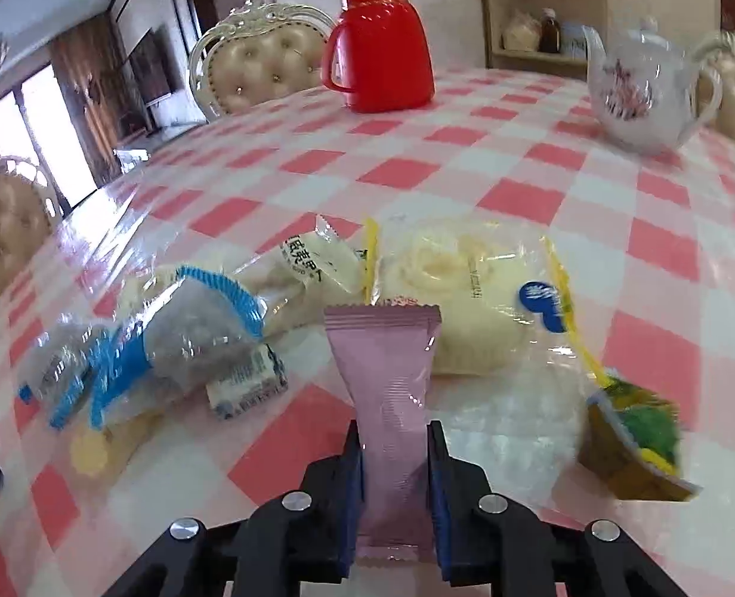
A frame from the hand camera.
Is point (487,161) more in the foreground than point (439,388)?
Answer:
no
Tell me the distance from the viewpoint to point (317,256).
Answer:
17.7 cm
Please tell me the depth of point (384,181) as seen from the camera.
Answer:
30.2 cm
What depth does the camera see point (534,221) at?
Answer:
22.8 cm
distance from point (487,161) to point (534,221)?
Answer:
10.9 cm
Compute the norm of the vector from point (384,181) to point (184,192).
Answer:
25.7 cm
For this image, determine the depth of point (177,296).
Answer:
15.0 cm
